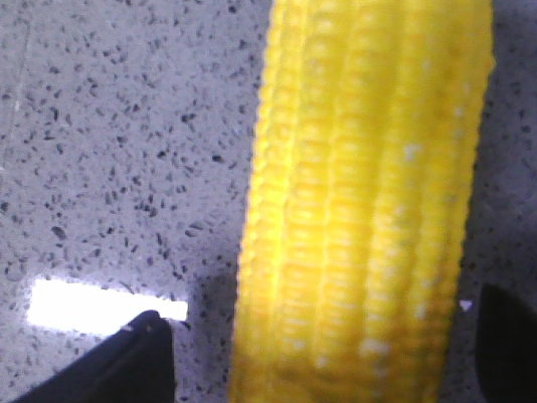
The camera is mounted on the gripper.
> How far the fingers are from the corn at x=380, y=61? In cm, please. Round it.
Approximately 6 cm.
